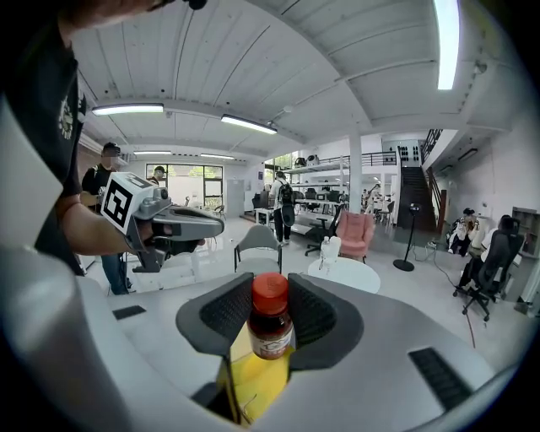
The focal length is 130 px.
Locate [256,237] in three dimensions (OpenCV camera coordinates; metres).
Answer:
(-0.182, 0.306, 1.529)

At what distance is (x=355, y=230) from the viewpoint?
7.053ft

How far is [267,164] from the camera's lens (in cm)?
554.8

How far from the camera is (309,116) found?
232.8cm

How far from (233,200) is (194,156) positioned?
267.7cm

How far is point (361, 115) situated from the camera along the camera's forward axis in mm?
1719

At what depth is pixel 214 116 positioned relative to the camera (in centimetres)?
203.2

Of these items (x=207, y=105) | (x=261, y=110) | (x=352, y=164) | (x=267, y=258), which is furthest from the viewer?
(x=352, y=164)

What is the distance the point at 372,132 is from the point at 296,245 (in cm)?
311.2

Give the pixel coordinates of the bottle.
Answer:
[272,332]

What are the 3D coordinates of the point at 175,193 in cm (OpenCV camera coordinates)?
(-425.8, -83.8, 493.8)

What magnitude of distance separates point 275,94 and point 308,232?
8.456ft

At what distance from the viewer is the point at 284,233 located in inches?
114.86

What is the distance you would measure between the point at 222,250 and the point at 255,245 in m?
1.644

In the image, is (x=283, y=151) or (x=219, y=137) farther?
(x=283, y=151)

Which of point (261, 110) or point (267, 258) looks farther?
point (261, 110)

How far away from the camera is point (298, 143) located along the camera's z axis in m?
3.662

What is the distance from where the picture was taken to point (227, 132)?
3123 mm
